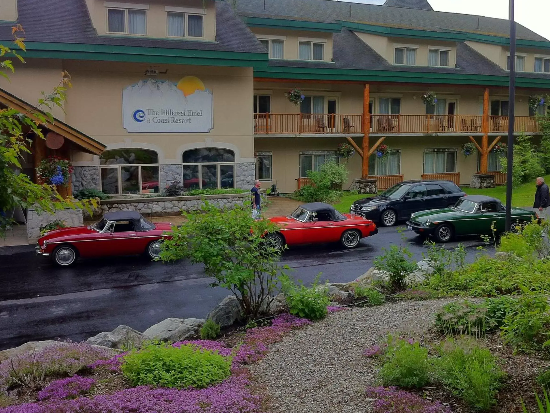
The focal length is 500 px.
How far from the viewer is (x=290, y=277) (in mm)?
12226

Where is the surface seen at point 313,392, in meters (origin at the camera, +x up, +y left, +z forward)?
(-1.95, -0.41, 5.25)

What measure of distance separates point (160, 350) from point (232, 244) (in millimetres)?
2821

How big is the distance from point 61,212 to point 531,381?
582 inches

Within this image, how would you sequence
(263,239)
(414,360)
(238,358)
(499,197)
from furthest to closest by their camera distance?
1. (499,197)
2. (263,239)
3. (238,358)
4. (414,360)

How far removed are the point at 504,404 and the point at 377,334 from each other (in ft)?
7.84

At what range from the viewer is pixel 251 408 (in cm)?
477

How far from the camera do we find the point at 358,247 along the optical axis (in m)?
15.6

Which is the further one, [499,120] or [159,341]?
[499,120]

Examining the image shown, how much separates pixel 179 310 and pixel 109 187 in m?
12.1

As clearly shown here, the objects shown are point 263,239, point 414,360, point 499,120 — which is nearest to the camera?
point 414,360

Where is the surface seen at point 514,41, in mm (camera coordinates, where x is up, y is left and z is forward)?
(4109, -5962, 12536)

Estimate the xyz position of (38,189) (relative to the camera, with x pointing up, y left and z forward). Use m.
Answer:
(0.15, 2.09, 4.43)

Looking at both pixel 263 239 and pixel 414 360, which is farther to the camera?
pixel 263 239

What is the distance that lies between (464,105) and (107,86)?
21113mm

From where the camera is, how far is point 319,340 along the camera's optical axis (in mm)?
6833

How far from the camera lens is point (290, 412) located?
4857 mm

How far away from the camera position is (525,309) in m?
4.89

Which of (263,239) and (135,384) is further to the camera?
(263,239)

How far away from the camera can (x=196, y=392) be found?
4.99 m

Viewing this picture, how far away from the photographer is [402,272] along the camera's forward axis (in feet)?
31.1

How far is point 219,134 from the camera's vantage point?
21786mm

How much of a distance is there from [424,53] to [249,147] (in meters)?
13.2
